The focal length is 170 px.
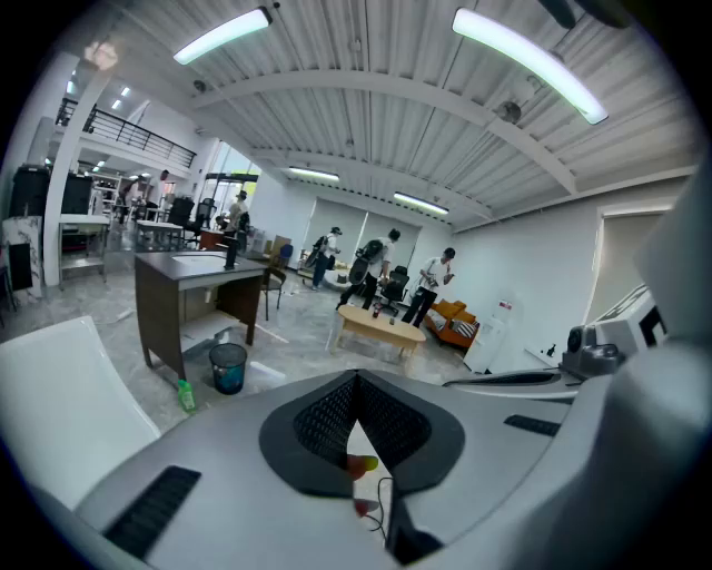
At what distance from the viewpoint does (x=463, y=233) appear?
435.5 cm

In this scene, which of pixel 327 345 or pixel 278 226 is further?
pixel 278 226

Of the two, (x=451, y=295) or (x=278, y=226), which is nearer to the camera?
(x=451, y=295)

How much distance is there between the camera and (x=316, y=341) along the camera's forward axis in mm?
1833

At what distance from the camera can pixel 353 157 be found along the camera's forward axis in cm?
276.0

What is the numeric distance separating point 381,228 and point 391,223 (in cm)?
35.2

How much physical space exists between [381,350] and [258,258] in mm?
4022

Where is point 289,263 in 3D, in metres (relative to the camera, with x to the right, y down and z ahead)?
(-2.003, -0.734, 5.015)

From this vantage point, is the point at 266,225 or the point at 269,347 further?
the point at 266,225

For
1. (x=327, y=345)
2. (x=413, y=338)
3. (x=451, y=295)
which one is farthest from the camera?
(x=451, y=295)

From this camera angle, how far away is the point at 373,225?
4856 millimetres

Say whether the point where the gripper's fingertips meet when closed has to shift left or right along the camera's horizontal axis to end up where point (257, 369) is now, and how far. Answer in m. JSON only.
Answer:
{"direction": "left", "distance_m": 0.761}

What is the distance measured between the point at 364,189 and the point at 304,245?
2424mm

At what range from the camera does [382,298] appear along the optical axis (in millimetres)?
4367

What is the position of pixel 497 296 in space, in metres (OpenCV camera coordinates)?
(2.709, 0.187, 2.598)

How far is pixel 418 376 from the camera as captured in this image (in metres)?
1.725

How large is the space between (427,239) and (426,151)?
313.0cm

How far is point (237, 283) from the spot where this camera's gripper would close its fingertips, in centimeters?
152.3

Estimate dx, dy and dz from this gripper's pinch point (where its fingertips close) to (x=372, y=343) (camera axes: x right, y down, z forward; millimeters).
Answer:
(235, 713, 2083)

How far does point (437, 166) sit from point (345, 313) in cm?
276.8

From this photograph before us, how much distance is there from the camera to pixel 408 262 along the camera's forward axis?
16.223 ft

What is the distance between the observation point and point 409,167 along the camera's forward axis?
102.20 inches

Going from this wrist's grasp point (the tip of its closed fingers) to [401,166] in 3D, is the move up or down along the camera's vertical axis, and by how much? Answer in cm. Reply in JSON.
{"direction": "up", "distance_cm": 226.0}

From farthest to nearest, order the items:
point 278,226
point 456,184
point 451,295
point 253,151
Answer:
point 278,226 → point 451,295 → point 253,151 → point 456,184

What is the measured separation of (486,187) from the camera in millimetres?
2222

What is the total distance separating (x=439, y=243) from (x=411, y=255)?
3.450ft

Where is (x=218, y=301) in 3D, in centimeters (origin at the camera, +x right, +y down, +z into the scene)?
(-123.8, 13.1, 129.0)
